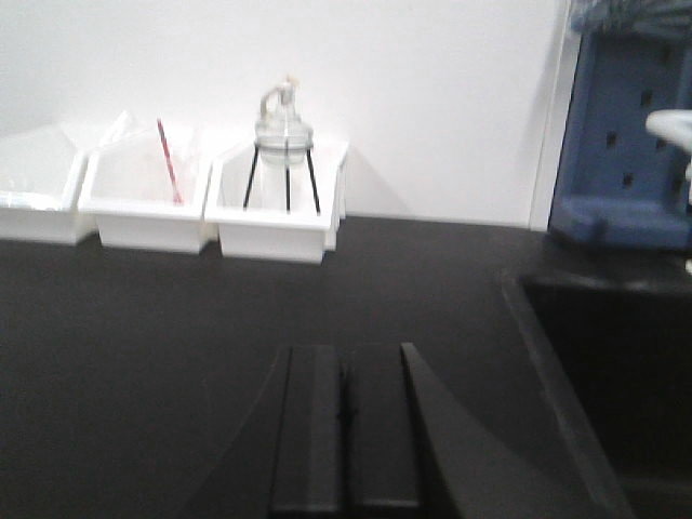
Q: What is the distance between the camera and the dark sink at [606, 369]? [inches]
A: 27.7 in
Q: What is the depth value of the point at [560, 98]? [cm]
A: 81.3 cm
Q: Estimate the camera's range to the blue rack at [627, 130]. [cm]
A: 80.8 cm
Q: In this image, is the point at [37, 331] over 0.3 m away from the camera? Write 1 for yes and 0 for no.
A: 1
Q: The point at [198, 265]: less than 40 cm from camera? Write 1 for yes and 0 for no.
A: 0
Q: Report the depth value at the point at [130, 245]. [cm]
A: 70.1 cm
